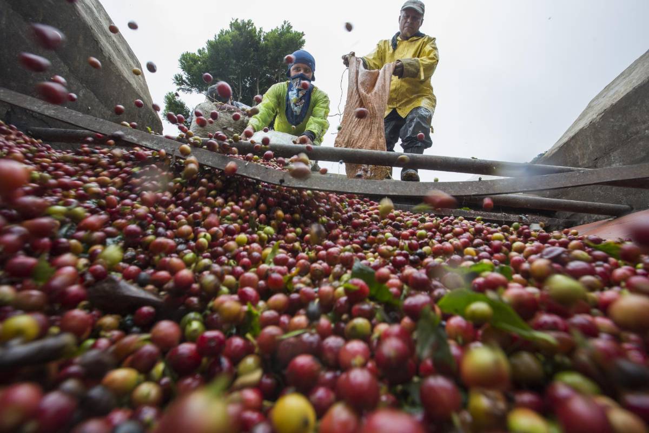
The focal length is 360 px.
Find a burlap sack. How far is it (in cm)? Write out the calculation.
Location: (372, 123)
Edges: (361, 59), (362, 178)
Apparent size = sqrt((362 - 361)^2 + (178 - 59)^2) = 119 px
Real size ≈ 89.0 cm
Distance = focal length * real size / apparent size = 360 * 89.0 / 119 = 269.2 cm
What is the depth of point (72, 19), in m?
2.250
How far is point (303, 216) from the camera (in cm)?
175.2
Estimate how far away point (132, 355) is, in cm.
90.2
